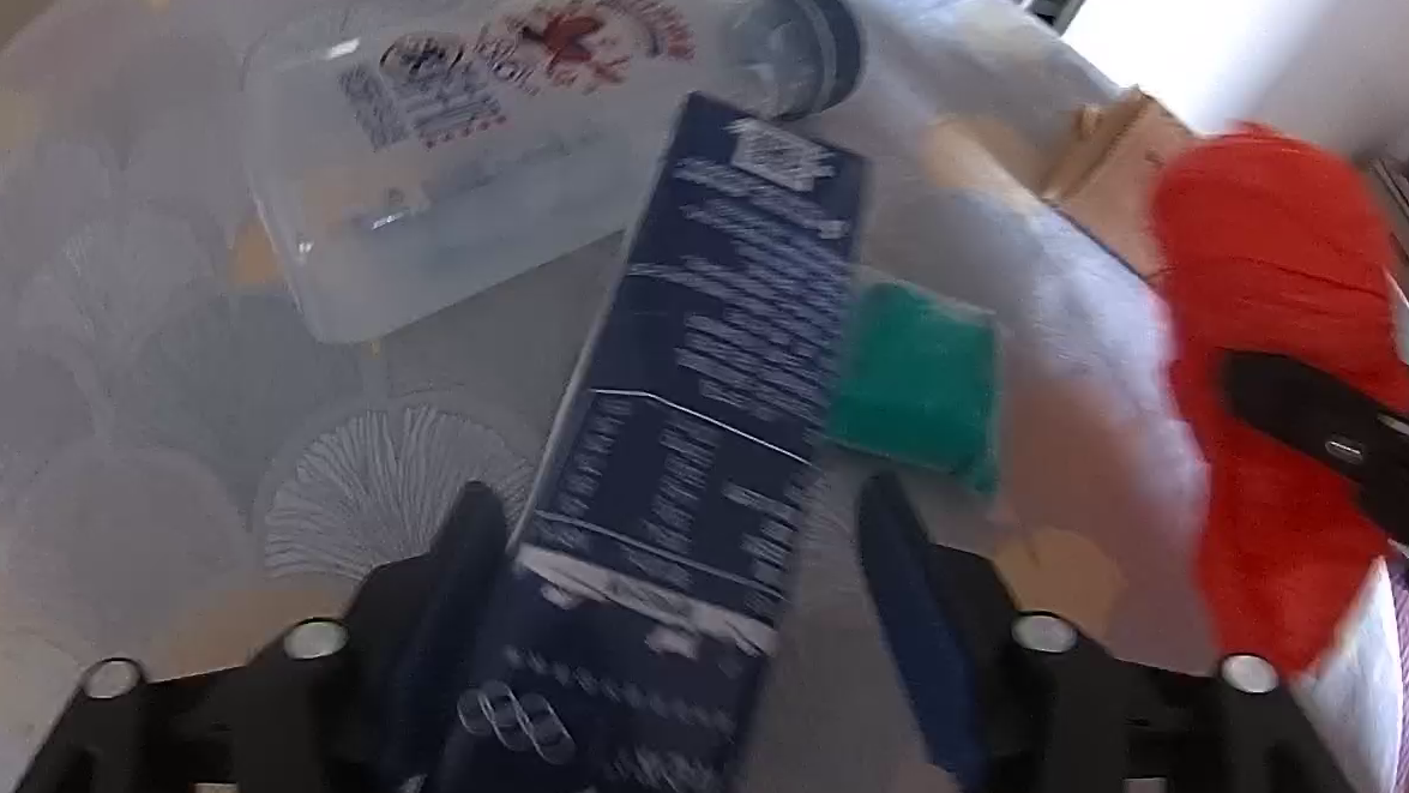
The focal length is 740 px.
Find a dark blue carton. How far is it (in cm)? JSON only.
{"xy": [688, 404], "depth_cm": 10.6}
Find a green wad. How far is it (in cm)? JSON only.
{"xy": [916, 392], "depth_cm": 15.2}
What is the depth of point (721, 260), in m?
0.119
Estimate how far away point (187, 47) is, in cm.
18.4
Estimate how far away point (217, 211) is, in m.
0.159
